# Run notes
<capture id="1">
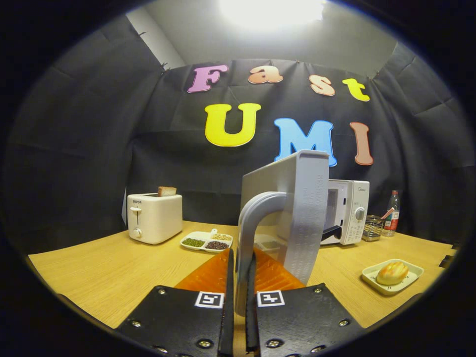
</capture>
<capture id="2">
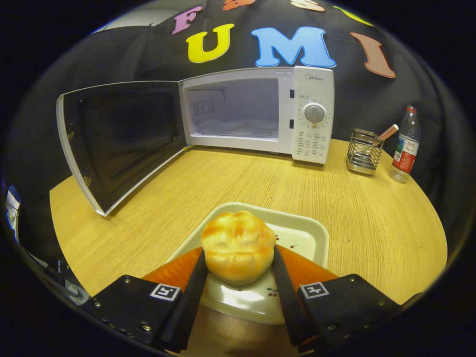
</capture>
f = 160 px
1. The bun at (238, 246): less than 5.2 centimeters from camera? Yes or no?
No.
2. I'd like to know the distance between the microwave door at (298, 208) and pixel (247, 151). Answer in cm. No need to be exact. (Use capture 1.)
Around 72 centimeters.
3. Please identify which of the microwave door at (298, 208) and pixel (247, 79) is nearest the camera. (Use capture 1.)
The microwave door at (298, 208).
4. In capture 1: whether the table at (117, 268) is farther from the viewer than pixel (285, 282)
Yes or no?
Yes.
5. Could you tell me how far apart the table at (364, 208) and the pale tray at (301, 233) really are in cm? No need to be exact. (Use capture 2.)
Around 14 centimeters.
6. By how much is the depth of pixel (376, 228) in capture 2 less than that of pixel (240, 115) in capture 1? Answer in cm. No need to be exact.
67 centimeters.
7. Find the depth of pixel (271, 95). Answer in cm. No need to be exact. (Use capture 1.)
Around 84 centimeters.
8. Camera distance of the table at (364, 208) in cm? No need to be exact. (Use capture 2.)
Around 21 centimeters.
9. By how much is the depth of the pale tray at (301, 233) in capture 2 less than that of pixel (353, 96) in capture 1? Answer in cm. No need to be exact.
58 centimeters.
